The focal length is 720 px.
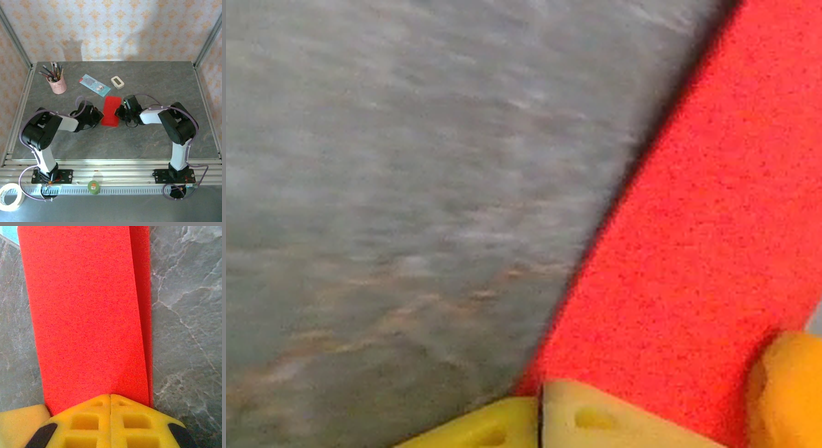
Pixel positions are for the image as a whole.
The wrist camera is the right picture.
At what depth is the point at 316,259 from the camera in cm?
6.4

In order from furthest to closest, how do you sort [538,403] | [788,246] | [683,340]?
1. [788,246]
2. [683,340]
3. [538,403]

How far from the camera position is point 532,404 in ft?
0.29

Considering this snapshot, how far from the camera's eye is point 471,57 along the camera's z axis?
7.0 cm

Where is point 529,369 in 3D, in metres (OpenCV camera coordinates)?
(0.001, 0.018, 0.094)

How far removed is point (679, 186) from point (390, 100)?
0.06 metres

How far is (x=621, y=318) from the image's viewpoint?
0.11m

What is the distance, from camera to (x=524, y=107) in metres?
0.08

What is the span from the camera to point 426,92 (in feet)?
0.22

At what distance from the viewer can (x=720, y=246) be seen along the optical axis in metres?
0.12

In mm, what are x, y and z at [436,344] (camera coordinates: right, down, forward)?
(-9, 13, 79)

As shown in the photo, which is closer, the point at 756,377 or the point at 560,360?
the point at 560,360

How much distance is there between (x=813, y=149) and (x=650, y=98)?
0.06 m

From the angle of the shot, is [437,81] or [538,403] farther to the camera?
[538,403]

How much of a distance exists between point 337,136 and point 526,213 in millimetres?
28

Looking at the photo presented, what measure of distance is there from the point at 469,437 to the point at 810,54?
0.09 meters

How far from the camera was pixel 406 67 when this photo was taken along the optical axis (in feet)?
0.21

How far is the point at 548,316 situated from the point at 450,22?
1.64 inches

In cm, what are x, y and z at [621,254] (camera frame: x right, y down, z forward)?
(1.4, 0.4, 10.0)

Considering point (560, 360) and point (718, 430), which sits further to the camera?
point (718, 430)

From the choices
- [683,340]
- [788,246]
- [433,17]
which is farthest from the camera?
[788,246]

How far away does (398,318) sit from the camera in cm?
7.4

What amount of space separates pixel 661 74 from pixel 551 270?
0.03 metres
